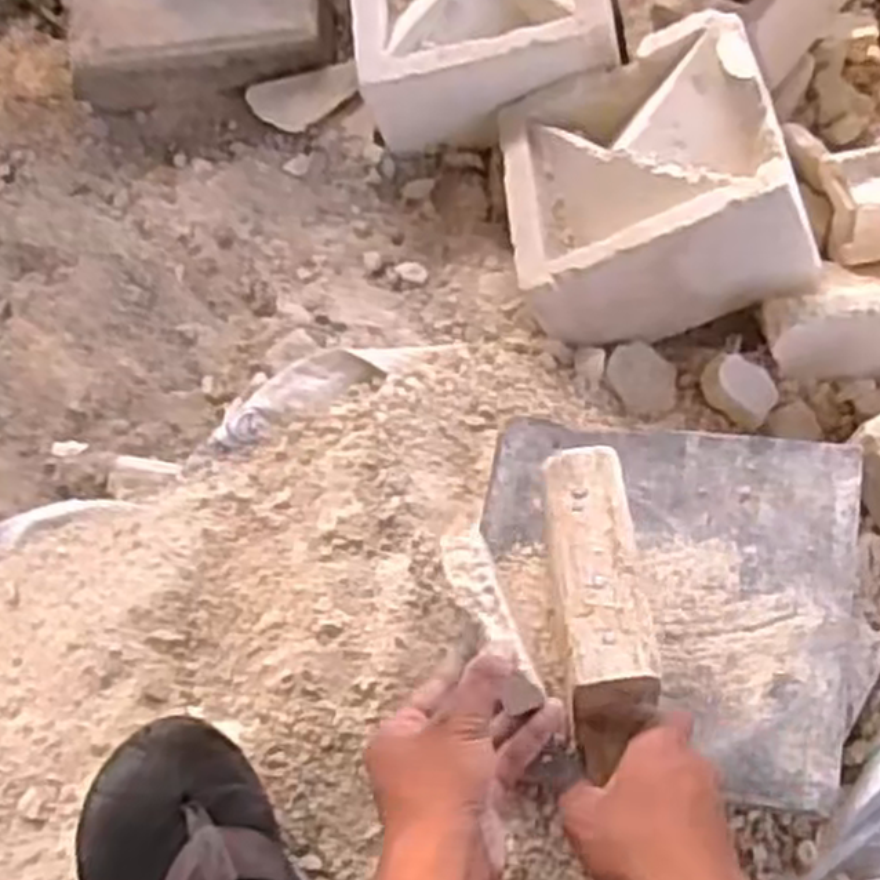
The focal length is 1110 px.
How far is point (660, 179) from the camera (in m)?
0.793
